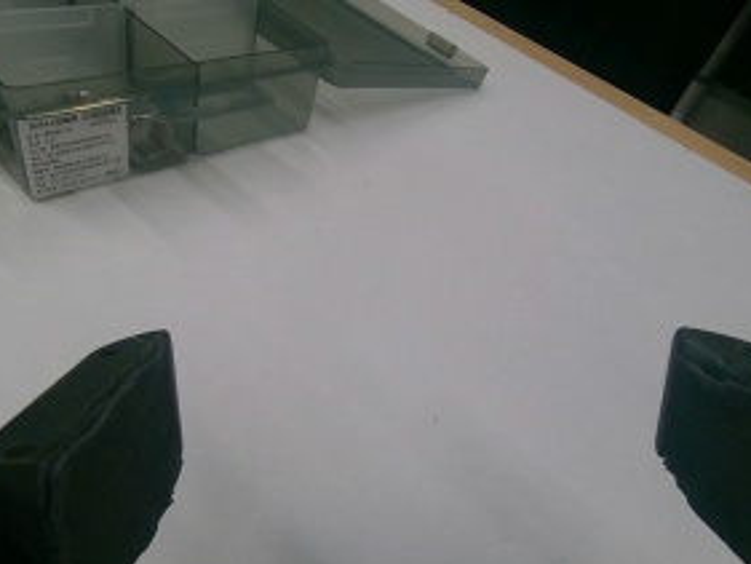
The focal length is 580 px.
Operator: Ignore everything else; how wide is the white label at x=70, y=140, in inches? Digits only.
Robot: 1.3
